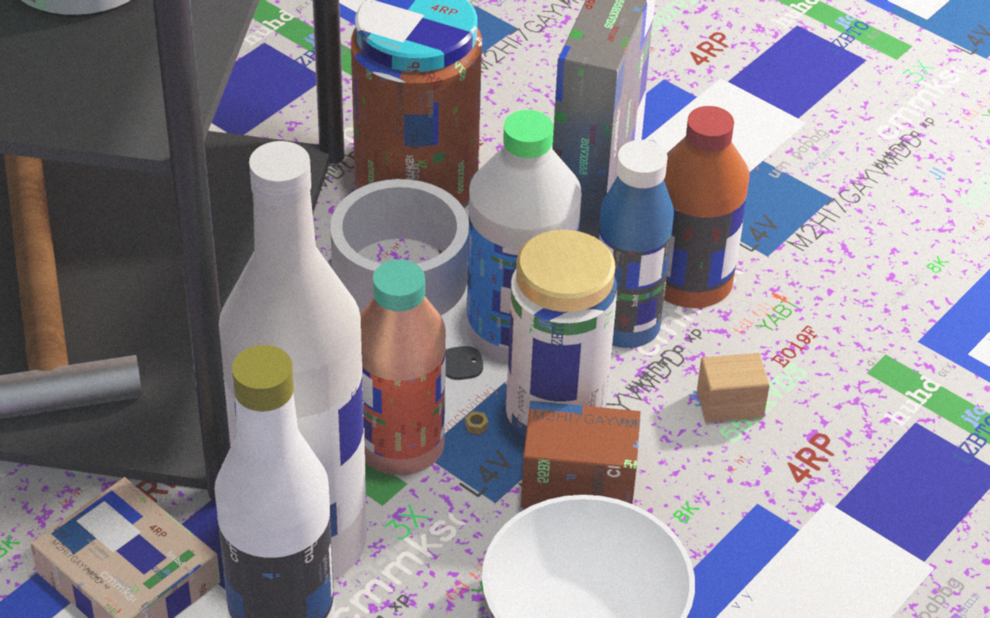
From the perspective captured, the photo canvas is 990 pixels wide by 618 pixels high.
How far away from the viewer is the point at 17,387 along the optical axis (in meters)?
1.30

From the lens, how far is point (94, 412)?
1.32 meters

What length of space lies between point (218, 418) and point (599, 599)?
9.74 inches

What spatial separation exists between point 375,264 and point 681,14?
0.41 m

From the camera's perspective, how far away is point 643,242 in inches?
51.84

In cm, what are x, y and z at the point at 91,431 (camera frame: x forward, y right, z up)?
(131.1, -25.1, -7.6)

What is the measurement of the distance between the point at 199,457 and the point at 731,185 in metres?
0.38

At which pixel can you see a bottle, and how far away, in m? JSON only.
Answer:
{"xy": [638, 241], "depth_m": 1.316}

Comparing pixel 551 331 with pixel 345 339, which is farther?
pixel 551 331

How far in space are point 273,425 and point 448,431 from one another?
0.924 feet

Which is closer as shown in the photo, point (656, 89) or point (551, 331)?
point (551, 331)

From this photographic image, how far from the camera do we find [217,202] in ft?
4.79

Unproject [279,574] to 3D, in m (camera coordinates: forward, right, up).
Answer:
(1.123, -0.115, -0.142)

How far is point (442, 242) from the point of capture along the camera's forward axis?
4.721 ft

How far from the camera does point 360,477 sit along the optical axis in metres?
1.21

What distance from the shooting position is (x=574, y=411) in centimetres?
128.0

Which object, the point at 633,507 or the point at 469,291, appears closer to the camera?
the point at 633,507

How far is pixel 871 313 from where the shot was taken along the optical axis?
141.3cm
